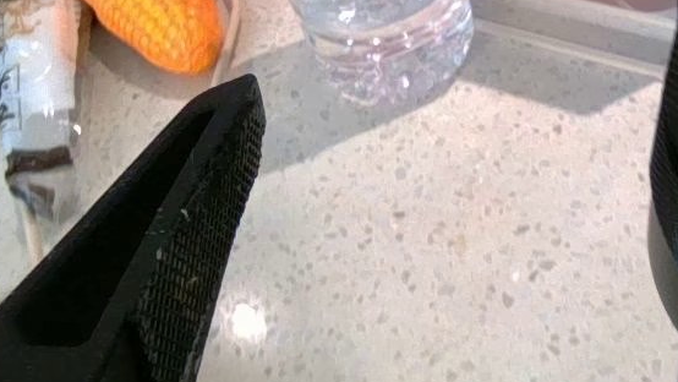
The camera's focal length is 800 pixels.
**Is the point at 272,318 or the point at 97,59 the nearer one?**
the point at 272,318

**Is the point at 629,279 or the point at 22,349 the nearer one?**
the point at 22,349

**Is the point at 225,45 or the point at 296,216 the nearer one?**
the point at 296,216

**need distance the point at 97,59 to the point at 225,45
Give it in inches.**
2.7 in

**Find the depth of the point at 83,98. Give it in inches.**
14.1 in

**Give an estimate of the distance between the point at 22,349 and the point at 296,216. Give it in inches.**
7.9 in

